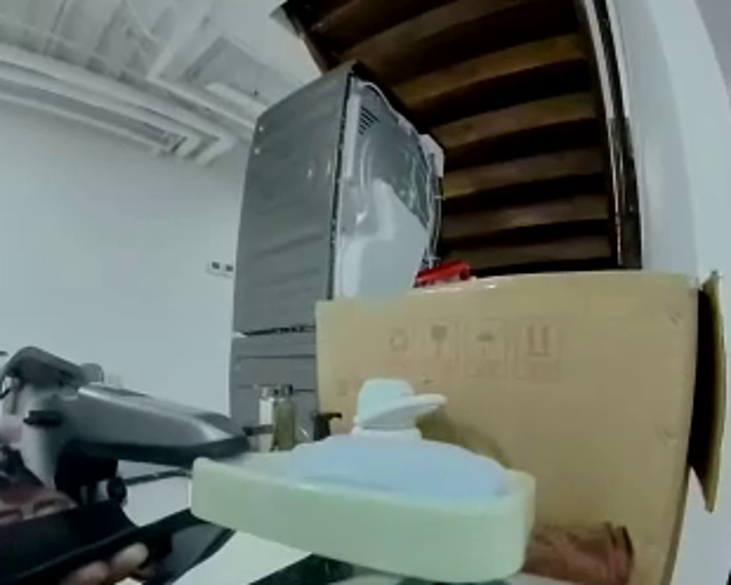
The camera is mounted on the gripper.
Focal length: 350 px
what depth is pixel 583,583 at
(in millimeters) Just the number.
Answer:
199
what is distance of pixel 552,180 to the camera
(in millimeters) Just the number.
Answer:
1845
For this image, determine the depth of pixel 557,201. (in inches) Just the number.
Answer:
78.3
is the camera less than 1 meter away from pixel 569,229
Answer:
Nope.
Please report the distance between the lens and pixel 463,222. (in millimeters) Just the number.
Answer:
2379
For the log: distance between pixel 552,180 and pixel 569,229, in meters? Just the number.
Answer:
0.414
